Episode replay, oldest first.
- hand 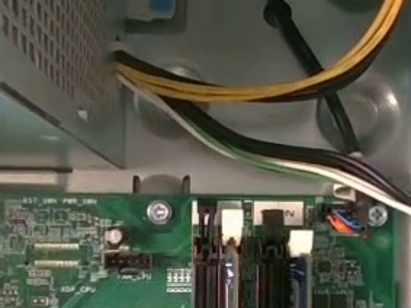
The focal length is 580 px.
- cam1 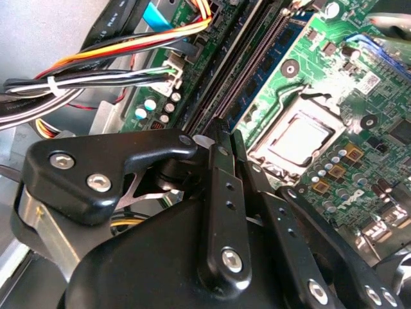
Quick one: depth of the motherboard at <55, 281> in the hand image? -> 18.8 centimetres.
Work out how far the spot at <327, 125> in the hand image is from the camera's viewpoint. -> 20.4 centimetres.
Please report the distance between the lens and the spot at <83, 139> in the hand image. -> 13.5 centimetres.
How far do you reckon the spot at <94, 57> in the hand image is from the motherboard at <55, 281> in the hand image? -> 8.0 centimetres.
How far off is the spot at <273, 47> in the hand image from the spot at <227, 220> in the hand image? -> 7.1 centimetres.
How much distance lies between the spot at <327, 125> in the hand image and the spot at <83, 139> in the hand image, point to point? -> 9.9 centimetres.
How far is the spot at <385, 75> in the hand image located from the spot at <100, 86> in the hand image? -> 10.4 centimetres.
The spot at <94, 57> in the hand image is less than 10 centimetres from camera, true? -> No.
